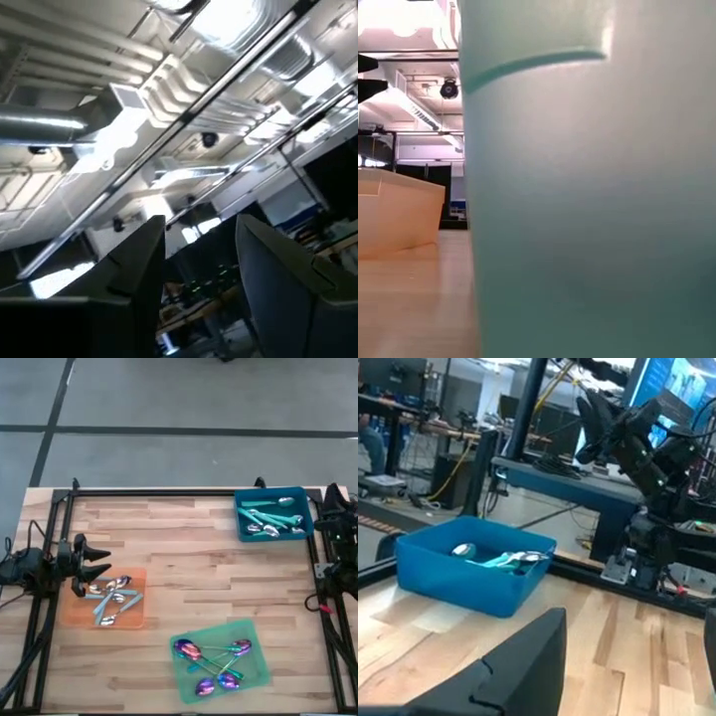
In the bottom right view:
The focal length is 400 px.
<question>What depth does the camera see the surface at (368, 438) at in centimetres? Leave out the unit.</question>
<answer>470</answer>
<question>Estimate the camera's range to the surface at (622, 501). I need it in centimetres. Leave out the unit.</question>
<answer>113</answer>
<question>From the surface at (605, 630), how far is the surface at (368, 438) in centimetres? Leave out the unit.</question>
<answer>467</answer>
